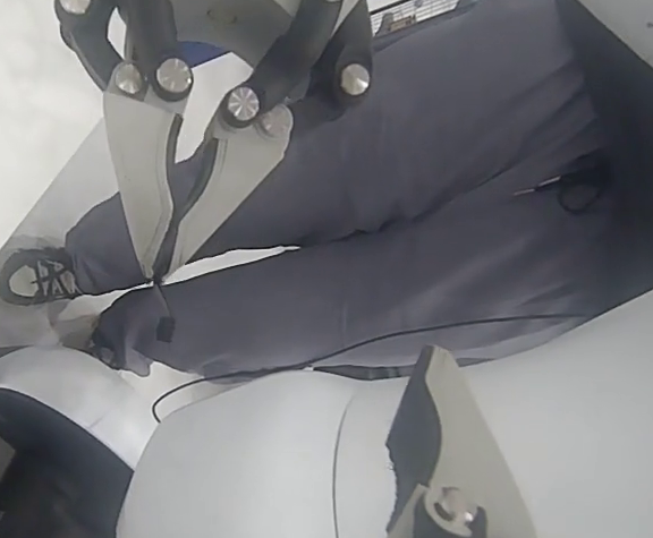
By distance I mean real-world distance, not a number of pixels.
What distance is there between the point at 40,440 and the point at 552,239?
71.1 cm

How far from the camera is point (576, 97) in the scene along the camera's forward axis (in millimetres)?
667

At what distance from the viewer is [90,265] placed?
1.026 metres

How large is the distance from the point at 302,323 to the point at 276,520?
0.486 meters

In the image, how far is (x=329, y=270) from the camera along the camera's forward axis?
2.611ft

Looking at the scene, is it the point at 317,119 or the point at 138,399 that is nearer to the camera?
the point at 317,119

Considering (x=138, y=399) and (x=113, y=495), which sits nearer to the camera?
(x=113, y=495)

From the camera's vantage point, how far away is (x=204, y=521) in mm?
349

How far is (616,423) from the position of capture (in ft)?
0.998

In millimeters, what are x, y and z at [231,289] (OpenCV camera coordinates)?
(-148, 31, 879)

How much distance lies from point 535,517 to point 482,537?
243mm

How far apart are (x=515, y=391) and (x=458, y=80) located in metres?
0.453

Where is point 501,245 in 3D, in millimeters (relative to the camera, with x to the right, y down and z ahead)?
(193, -24, 701)

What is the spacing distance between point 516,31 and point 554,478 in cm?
53.2

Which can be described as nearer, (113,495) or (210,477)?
(210,477)

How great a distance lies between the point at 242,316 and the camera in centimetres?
85.5

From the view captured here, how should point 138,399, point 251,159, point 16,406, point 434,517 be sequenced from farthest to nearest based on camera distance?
point 138,399
point 16,406
point 251,159
point 434,517

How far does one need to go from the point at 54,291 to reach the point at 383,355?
0.692m

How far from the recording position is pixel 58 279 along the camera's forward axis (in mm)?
1065

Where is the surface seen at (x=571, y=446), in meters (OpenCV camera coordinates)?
(0.123, 0.091, 0.308)

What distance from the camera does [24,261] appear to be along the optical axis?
104.5 cm

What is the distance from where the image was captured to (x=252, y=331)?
846 millimetres

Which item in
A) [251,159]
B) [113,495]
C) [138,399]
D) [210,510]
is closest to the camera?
[251,159]
